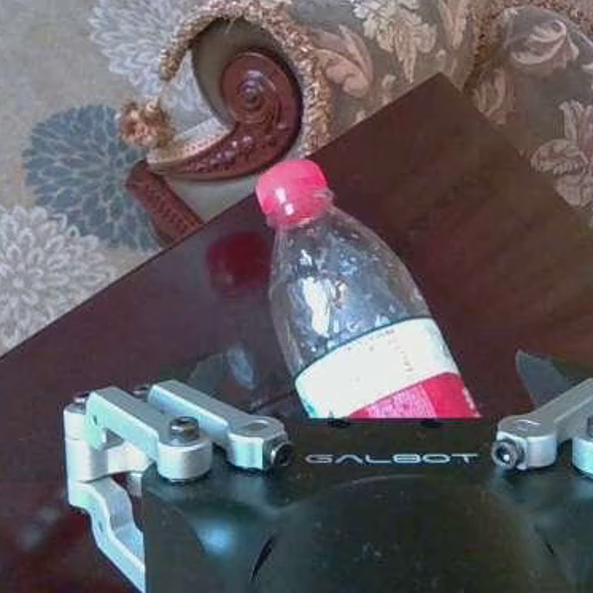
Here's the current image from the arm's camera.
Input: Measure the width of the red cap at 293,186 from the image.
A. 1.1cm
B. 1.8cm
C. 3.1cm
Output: C
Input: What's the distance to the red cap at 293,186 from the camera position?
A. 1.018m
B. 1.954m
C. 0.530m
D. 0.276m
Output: D
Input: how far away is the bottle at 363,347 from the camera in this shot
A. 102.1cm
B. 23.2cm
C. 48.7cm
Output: B
